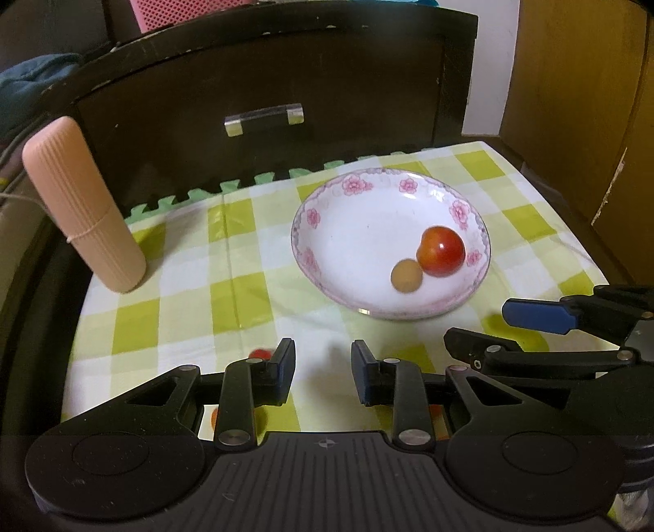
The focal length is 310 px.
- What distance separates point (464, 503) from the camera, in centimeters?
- 3.9 centimeters
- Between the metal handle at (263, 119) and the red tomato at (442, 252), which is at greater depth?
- the metal handle
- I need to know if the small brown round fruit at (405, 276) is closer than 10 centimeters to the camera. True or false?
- false
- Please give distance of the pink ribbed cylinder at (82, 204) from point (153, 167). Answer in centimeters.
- 16.6 centimeters
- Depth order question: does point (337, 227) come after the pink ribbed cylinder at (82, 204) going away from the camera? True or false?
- true
